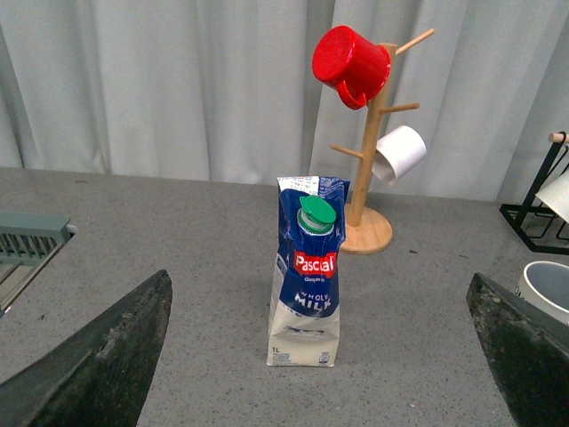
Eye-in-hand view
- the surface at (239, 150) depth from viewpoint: 69.2 cm
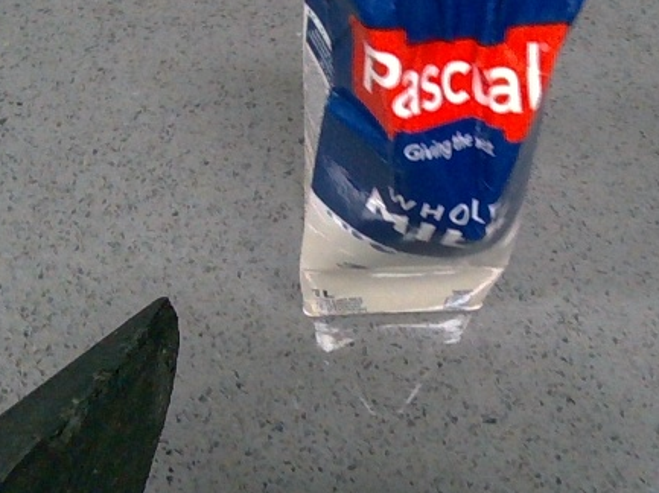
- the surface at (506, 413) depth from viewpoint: 23.2 cm
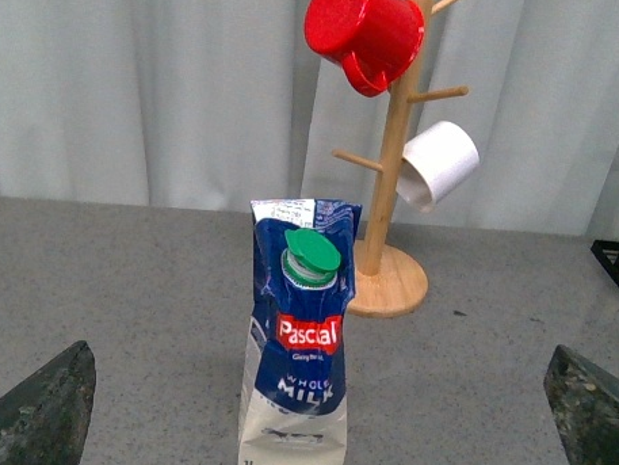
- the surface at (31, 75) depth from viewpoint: 62.3 cm
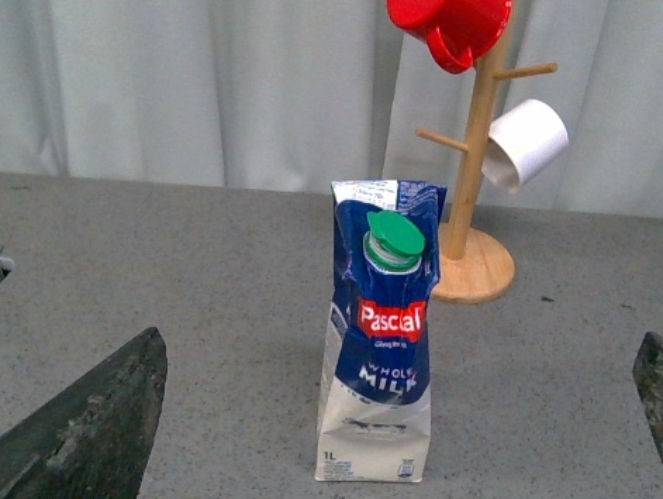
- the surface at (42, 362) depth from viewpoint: 46.7 cm
